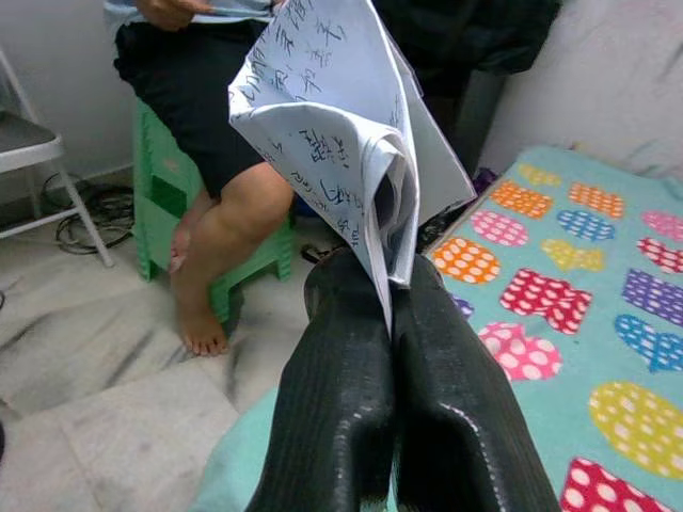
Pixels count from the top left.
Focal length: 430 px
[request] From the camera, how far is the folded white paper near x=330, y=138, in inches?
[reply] Approx. 3.4 inches
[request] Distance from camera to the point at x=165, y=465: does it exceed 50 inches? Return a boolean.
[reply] False
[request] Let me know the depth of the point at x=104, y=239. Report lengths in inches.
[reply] Approx. 50.6 inches
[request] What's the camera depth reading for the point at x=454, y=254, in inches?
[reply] Approx. 30.6 inches
